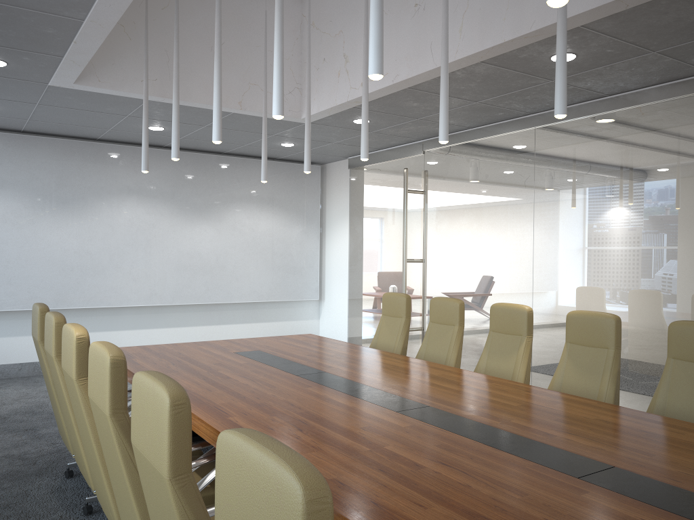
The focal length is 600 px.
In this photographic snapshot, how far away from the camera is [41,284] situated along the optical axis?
28.1ft

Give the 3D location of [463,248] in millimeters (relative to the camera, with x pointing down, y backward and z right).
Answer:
(-151, -8121, 1571)

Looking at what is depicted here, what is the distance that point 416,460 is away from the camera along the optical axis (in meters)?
2.68

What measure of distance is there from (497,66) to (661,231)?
2309mm

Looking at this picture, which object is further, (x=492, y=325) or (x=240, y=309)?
(x=240, y=309)

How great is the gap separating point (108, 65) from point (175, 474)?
5.52 metres

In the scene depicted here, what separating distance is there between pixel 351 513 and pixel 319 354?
133 inches

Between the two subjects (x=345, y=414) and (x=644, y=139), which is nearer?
(x=345, y=414)

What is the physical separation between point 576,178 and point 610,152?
1.55ft

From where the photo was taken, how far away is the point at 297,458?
1.19 meters

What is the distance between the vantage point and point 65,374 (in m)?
3.37

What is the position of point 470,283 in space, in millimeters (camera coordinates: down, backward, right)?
(312, -8016, 1641)

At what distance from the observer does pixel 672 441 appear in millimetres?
3008

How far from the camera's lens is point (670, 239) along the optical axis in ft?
18.9

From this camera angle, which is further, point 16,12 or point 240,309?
point 240,309

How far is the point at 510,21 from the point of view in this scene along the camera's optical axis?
4.65m

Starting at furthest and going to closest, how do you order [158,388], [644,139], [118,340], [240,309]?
1. [240,309]
2. [118,340]
3. [644,139]
4. [158,388]

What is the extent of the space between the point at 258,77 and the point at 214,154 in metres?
3.30

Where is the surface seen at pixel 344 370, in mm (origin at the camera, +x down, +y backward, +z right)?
(873, -4736, -19)

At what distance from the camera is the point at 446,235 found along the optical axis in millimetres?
8402

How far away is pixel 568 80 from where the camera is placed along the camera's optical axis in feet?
18.8

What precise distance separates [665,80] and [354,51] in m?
3.08

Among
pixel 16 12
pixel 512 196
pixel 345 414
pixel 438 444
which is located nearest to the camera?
pixel 438 444
